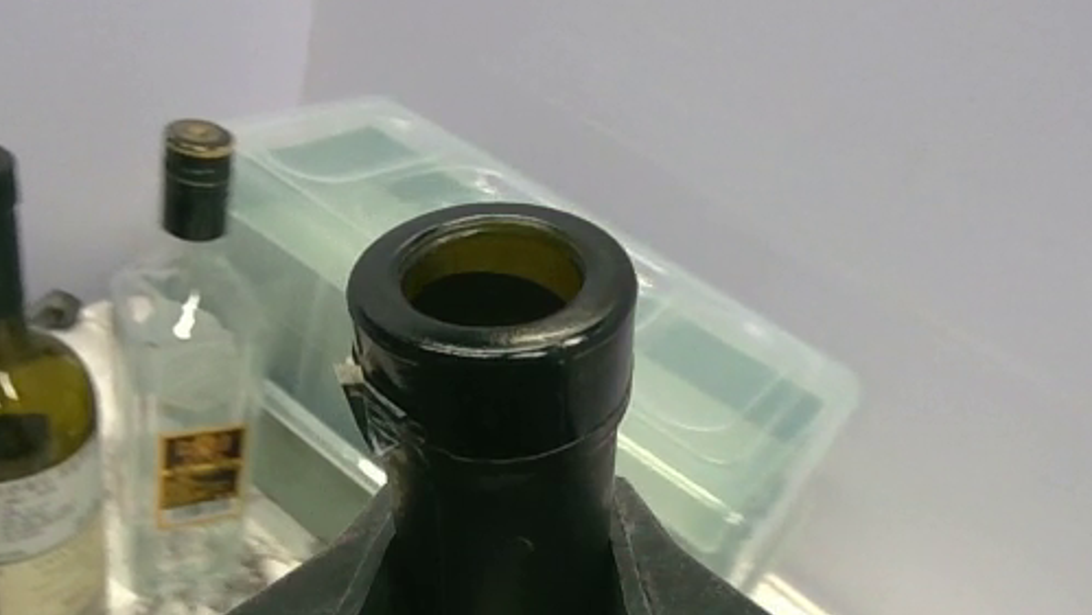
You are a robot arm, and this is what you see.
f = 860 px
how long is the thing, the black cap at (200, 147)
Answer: 0.051 m
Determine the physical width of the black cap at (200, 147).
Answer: 0.026 m
